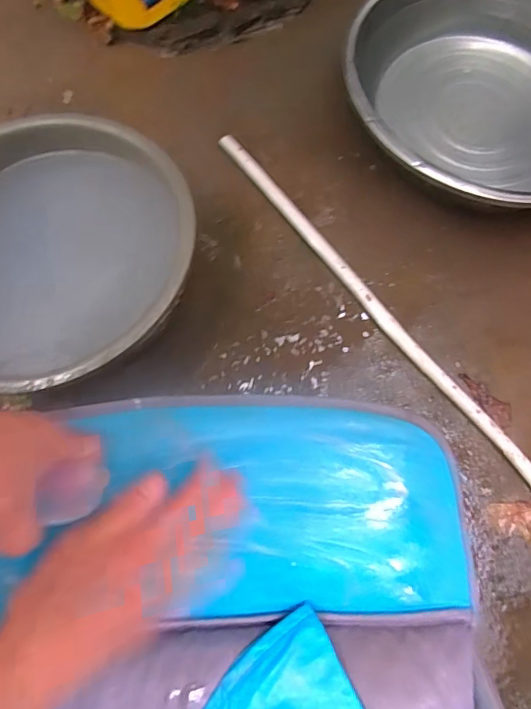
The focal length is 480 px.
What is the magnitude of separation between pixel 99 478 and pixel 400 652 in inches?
9.91

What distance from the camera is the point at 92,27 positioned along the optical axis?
111.4cm

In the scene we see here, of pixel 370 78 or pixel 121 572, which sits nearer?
pixel 121 572

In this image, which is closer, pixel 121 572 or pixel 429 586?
pixel 121 572

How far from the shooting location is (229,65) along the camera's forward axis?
111.0 cm

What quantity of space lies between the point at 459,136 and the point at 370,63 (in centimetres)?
26.1

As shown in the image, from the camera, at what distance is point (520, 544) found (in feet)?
2.651

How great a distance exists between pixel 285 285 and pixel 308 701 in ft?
2.369

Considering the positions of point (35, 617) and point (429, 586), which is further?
point (429, 586)

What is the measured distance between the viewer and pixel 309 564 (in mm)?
395

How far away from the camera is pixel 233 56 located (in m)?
1.111

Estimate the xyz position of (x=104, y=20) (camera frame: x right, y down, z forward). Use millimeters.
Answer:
(-379, -793, 1088)

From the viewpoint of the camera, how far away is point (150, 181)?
888mm

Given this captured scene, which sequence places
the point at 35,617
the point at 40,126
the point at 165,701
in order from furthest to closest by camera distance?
1. the point at 40,126
2. the point at 165,701
3. the point at 35,617

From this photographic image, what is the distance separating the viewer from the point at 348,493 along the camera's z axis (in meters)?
0.401

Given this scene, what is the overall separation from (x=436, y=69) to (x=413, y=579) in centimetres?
104.3

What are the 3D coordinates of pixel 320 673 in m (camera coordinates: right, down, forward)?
(0.041, 0.218, 0.360)

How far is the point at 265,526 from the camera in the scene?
1.317 ft

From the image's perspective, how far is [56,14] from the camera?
3.730 ft

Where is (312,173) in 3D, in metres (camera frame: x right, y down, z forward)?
(0.112, -0.423, 1.066)

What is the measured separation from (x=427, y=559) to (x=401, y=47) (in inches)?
41.42

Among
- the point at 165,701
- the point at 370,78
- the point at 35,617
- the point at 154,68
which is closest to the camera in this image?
the point at 35,617

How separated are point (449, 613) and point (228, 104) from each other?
1119mm
